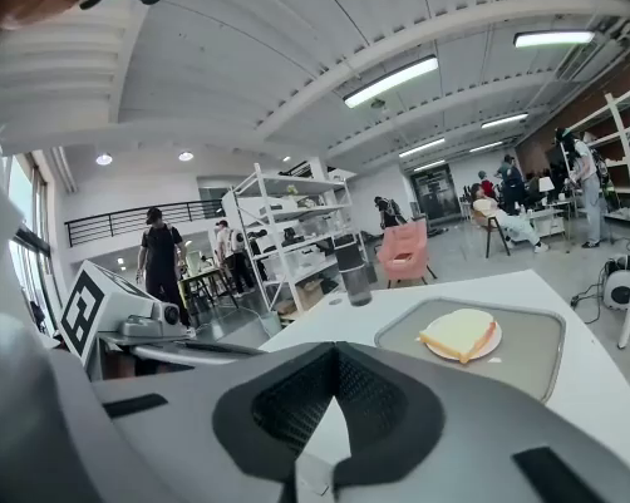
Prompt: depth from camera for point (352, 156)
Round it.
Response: ~15 ft

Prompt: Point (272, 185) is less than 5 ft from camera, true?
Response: no

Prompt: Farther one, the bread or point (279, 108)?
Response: point (279, 108)

